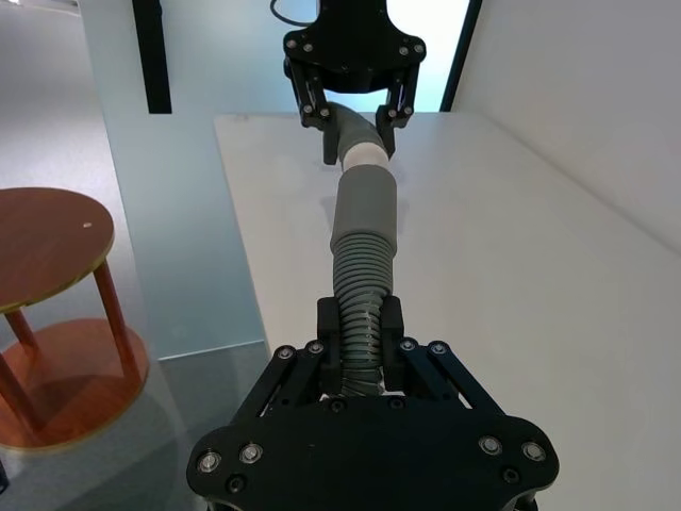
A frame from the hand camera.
The depth of the point at (x=92, y=310) is 146.4 cm.
Judging by eye, the point at (x=214, y=151) is 86.0 cm from the camera.
Of the point at (x=122, y=360) and the point at (x=616, y=446), the shallower in depth is the point at (x=616, y=446).
The actual distance between the point at (x=92, y=310) and the point at (x=122, y=360) is close to 34.5 cm.
The image puts the point at (x=162, y=135) at a depth of 81.4 cm.
The point at (x=155, y=287) is at a depth of 108.9 cm.
